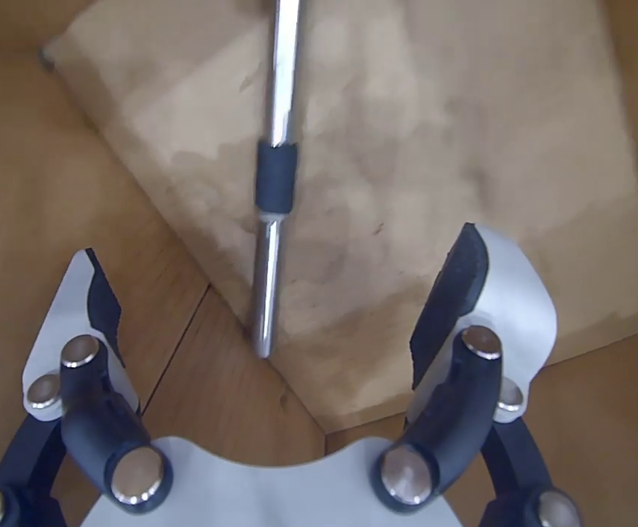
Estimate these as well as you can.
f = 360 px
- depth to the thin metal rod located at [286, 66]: 146 mm
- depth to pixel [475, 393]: 75 mm
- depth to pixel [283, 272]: 212 mm
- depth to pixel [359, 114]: 165 mm
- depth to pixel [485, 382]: 76 mm
